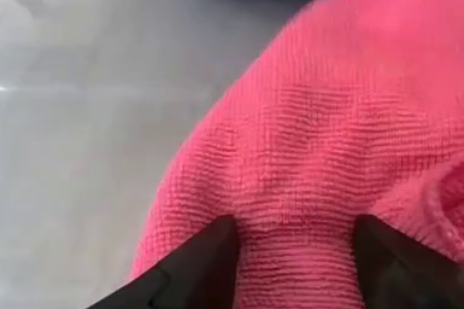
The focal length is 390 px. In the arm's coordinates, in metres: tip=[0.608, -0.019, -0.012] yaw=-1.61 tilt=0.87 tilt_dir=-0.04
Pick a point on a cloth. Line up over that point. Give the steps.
Cloth: at (292, 280)
Going straight down, the gripper lands at: (300, 236)
Error right in the picture: about -0.003 m
Error up in the picture: about -0.014 m
Picture right, in the arm's axes = (cos(yaw), sin(yaw)) = (cos(-1.61), sin(-1.61)) = (-0.039, -0.999)
Picture up, in the arm's axes = (-sin(yaw), cos(yaw)) = (0.999, -0.039)
Move = error right * picture right + error up * picture up = -0.003 * (-0.039, -0.999) + (-0.014) * (0.999, -0.039) = (-0.014, 0.004) m
New position = tip + move = (0.608, -0.019) + (-0.014, 0.004) = (0.594, -0.015) m
Distance to move = sqrt((-0.014)^2 + 0.004^2) = 0.015 m
Lined up to begin with (within 0.02 m)? 0.015 < 0.02, so yes
